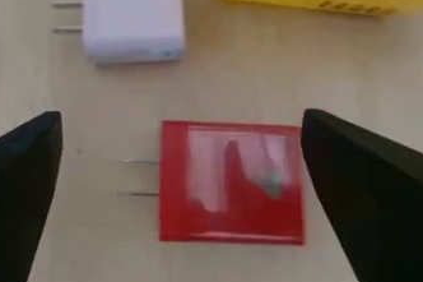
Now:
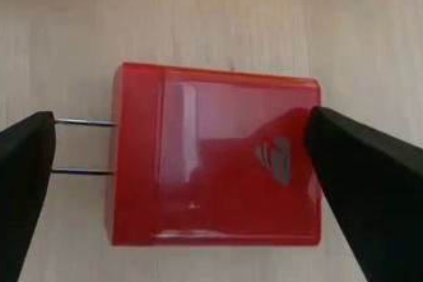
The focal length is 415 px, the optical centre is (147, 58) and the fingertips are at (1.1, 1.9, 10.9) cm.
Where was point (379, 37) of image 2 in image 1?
[412, 99]
